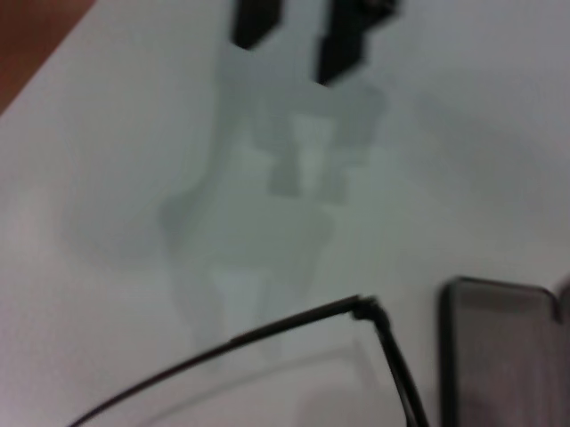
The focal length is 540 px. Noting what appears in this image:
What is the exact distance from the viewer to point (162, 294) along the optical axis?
0.288 m

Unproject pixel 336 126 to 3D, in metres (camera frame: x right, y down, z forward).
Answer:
(0.028, -0.055, 0.338)

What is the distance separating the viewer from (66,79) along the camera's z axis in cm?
31.0

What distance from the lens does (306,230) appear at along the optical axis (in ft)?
1.032

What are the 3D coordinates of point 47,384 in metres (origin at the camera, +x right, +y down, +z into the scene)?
(-0.118, 0.082, 0.263)

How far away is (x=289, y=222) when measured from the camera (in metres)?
0.314

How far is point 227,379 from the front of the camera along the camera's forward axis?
0.282 meters

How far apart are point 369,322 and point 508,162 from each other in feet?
0.465

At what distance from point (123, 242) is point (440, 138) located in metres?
0.204

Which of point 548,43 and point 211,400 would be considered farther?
point 548,43

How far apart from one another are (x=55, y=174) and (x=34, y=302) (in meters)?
0.068

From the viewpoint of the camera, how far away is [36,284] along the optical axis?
0.904ft

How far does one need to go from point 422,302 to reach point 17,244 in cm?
22.2

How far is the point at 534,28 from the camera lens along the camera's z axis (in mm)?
391

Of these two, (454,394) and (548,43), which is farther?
(548,43)

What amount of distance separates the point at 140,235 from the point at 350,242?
119mm

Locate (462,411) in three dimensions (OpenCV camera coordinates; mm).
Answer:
(88, 101, 280)

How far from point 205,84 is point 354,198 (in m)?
0.114

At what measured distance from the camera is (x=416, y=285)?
0.315 metres

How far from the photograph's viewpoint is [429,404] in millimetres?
297
